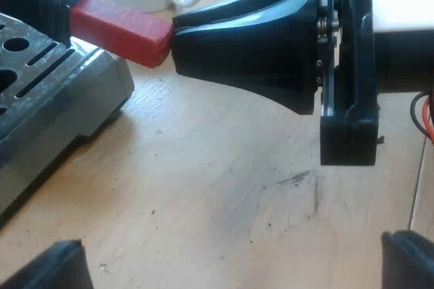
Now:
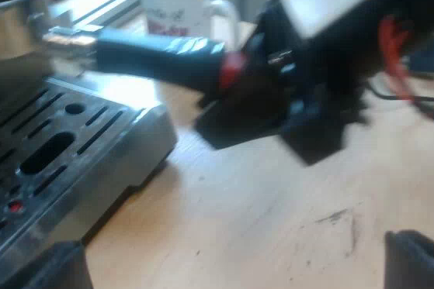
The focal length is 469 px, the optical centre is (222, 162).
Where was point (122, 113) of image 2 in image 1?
[71, 53]
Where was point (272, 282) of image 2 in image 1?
[231, 244]
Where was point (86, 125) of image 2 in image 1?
[29, 64]
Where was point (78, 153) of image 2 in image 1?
[19, 95]
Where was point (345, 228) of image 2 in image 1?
[307, 190]
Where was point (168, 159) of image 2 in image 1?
[122, 109]
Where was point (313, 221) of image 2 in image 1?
[275, 182]
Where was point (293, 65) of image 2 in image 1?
moved
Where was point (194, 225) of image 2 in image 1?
[149, 182]
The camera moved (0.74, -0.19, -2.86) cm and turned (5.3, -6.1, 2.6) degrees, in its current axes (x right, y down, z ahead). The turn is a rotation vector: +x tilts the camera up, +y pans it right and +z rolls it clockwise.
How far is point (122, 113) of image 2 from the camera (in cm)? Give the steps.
Match in image 1: (71, 53)
Lens distortion: small
Without the rotation = (71, 53) rotated by (-5.3, 6.1, -2.6) degrees = (123, 106)
Shift in y = 106 - 113 = -7 px, too small to triangulate
Depth by eye ≈ 40.5 cm
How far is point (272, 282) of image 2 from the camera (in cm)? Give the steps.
Match in image 1: (231, 244)
Lens distortion: small
Without the rotation = (231, 244) rotated by (-5.3, 6.1, -2.6) degrees = (287, 289)
Shift in x = 287 - 272 = 15 px
Pixels from centre = 287 - 222 = 65 px
Depth = (focal length × move right - pixels from centre × move ahead) / shift = (469 × 0.74 - 65 × (-2.86)) / 15 = (347.06 - (-185.9)) / 15 = 532.96 / 15 = 35.5 cm
